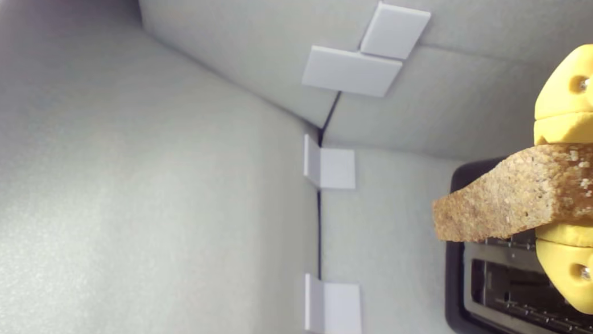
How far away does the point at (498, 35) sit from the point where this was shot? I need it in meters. 0.511 m
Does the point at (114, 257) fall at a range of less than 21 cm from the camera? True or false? false
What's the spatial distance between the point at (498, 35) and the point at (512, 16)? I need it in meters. 0.027 m
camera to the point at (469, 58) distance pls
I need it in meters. 0.548 m
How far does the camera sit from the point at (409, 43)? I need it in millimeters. 532 mm
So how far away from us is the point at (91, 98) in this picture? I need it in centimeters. 47.0 cm
